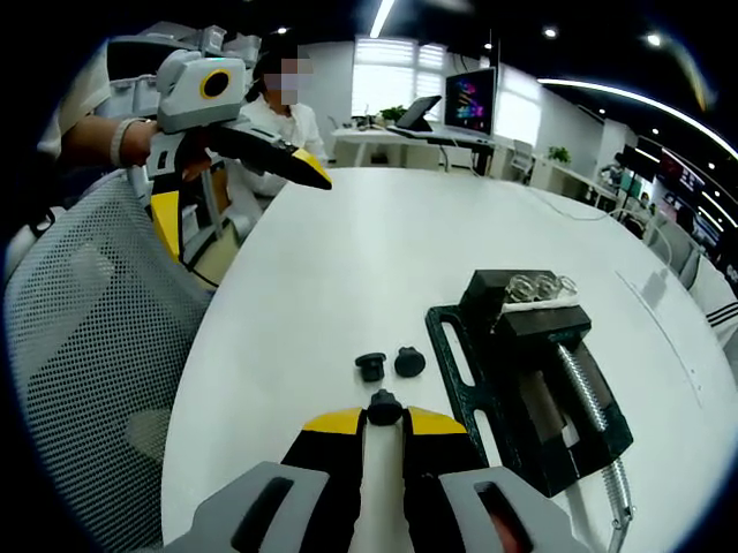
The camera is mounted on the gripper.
> How far apart, point to point, are the point at [198, 441] and the vise seen at [525, 381]?
19.2 cm
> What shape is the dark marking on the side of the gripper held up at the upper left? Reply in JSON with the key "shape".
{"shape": "round"}
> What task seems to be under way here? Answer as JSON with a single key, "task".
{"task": "picking up small black stopper-like pieces, perhaps to fit them to the clear items held in the vise"}
> Distance from camera to the vise seen at [525, 381]: does it exceed 5 cm?
Yes
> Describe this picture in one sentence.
A gripper with yellow-tipped fingers holds a small black stopper-like piece over a white table, near two similar pieces and a dark vise holding clear glass-like items, with another hand-held gripper and an office in the background.
